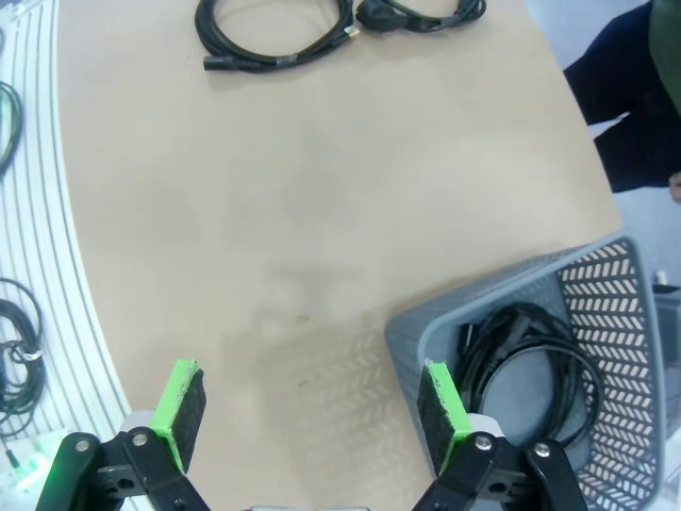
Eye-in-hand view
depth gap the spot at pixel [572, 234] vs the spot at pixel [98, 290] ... 6.6 cm
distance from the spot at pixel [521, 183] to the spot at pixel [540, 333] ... 16.0 cm
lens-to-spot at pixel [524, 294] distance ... 36.8 cm
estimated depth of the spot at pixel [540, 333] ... 35.6 cm
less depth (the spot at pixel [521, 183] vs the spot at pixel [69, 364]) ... the spot at pixel [521, 183]
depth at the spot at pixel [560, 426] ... 35.6 cm
